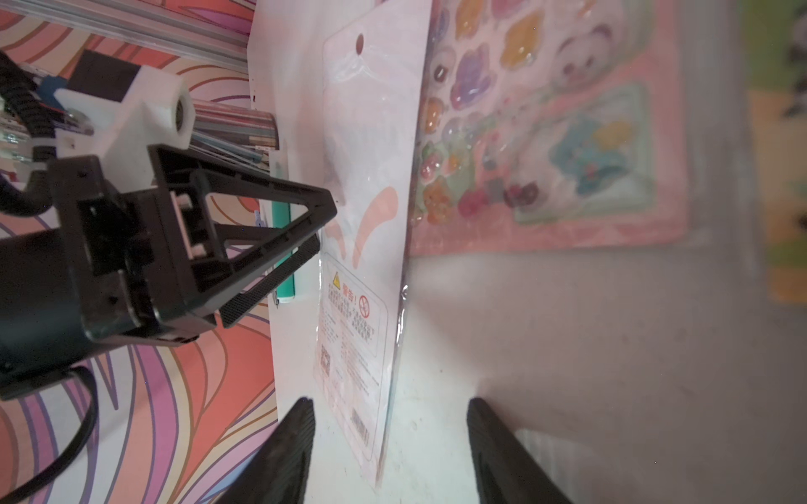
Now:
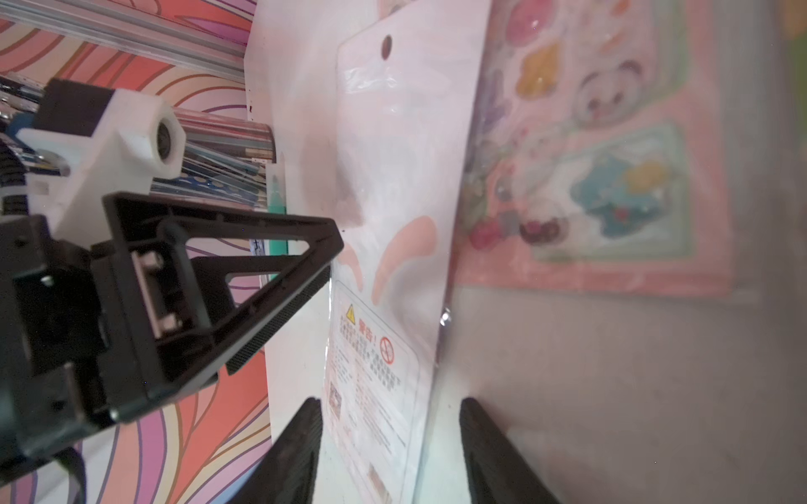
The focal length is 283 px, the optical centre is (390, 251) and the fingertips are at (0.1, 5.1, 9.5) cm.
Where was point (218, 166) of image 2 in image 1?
[224, 154]
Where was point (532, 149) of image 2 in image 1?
[514, 117]
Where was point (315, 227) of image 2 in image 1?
[313, 195]
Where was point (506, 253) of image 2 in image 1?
[491, 219]
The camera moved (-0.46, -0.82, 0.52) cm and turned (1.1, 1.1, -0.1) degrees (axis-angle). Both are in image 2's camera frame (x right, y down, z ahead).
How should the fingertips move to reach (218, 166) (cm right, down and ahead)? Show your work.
In image 1: (224, 154)
Lens distortion: small
Corrected for the turn = (224, 154) rotated by (-1.1, -1.1, 0.1) degrees = (218, 159)
Shift in y = 159 - 166 = -7 px, too small to triangulate
Depth ≈ 26.2 cm
Right of the camera ≈ -15.9 cm
Down from the camera ≈ -7.3 cm
Offset = (right, down, depth) - fingertips = (-15.9, -7.3, 26.2) - (0.1, 5.1, 9.5) = (-16.0, -12.4, 16.7) cm
Between the fingers? no
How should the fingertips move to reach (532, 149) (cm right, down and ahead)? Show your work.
In image 1: (514, 117)
Lens distortion: small
Corrected for the turn = (514, 117) rotated by (-1.1, -1.1, 0.1) degrees = (507, 125)
Shift in x = 507 - 532 = -25 px
Pixels from centre = 507 - 390 = 117 px
Depth = (focal length * move right - pixels from centre * move ahead) / shift = (283 * (-0.46) - 117 * 0.52) / (-25) = (-130.18 - 60.84) / (-25) = -191.02 / (-25) = 7.6 cm
Right of the camera ≈ 3.9 cm
Down from the camera ≈ -2.6 cm
Offset = (right, down, depth) - fingertips = (3.9, -2.6, 7.6) - (0.1, 5.1, 9.5) = (3.8, -7.7, -1.9) cm
Between the fingers? no
